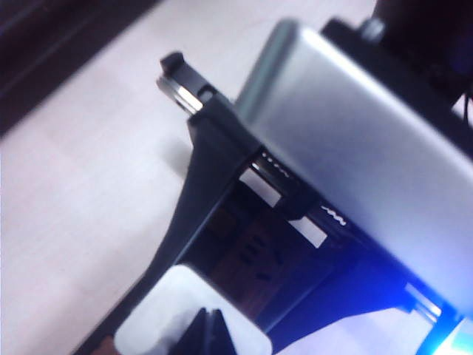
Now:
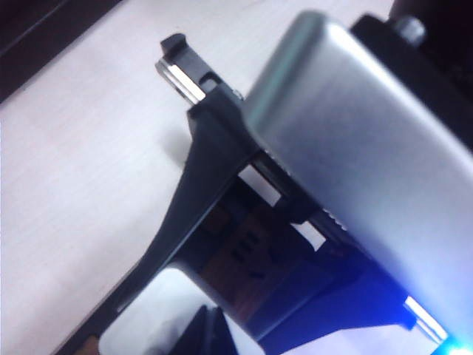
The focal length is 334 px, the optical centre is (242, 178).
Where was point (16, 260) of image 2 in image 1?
[35, 267]
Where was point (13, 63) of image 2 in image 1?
[30, 84]
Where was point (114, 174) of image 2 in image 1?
[125, 184]
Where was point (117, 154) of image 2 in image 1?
[127, 164]
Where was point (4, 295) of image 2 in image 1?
[24, 300]
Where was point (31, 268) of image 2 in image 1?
[49, 274]
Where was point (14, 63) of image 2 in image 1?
[31, 83]
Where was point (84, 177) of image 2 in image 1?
[97, 186]
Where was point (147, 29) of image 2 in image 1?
[152, 49]
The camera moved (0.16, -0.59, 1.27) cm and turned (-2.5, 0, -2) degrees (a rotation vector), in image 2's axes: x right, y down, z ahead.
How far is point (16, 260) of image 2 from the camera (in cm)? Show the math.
Same point in image 1: (35, 267)
Lens distortion: small
Corrected for the turn = (35, 267) rotated by (2.5, 0, 2) degrees = (34, 244)
Disparity in x = 34 - 16 = 18 px
Pixels from centre = 34 - 242 = -208 px
Depth = (focal length · move right - pixels from centre · move ahead) / disparity = (334 · 0.16 - (-208) · 1.27) / 18 = (53.44 - (-264.16)) / 18 = 317.6 / 18 = 17.6 cm
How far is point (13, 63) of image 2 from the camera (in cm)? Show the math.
Same point in image 1: (30, 84)
Lens distortion: small
Corrected for the turn = (30, 84) rotated by (2.5, 0, 2) degrees = (31, 61)
Disparity in x = 31 - 13 = 18 px
Pixels from centre = 31 - 242 = -211 px
Depth = (focal length · move right - pixels from centre · move ahead) / disparity = (334 · 0.16 - (-211) · 1.27) / 18 = (53.44 - (-267.97)) / 18 = 321.41 / 18 = 17.9 cm
